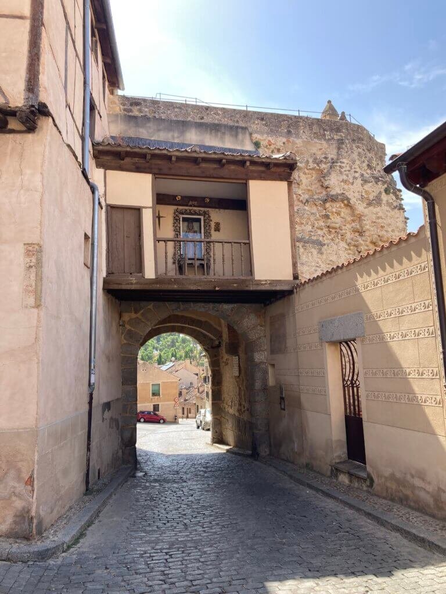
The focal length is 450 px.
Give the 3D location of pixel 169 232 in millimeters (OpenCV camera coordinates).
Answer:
(-1221, -1488, 10242)

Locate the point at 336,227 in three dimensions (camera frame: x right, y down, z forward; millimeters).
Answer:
(3713, -2288, 14578)

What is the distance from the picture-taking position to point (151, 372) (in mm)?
42656

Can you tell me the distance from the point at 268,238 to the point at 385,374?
4086 millimetres

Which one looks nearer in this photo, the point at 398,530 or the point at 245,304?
the point at 398,530

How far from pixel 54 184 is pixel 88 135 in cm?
234

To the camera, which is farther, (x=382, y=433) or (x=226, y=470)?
(x=226, y=470)

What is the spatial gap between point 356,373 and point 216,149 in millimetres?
7680

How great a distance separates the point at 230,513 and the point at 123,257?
490 centimetres

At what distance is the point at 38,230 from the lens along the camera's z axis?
4.66 meters

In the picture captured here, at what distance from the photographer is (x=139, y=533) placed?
5.05 m

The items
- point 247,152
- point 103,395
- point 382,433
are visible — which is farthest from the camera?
point 247,152

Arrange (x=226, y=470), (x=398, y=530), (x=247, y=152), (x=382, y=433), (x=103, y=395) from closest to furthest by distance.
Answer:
(x=398, y=530) → (x=382, y=433) → (x=103, y=395) → (x=226, y=470) → (x=247, y=152)

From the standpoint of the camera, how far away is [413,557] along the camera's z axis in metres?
4.12

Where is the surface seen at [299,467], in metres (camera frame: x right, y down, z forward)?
(1.41, 3.14, 8.17)

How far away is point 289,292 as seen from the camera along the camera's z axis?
874 cm

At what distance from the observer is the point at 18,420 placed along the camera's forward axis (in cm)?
435

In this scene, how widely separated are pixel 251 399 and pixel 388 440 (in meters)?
4.72

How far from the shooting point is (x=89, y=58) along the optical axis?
289 inches

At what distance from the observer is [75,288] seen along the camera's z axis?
19.6 feet

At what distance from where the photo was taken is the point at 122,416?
9.56 meters

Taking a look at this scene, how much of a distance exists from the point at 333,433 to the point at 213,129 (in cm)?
910

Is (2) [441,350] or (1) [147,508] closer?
(2) [441,350]
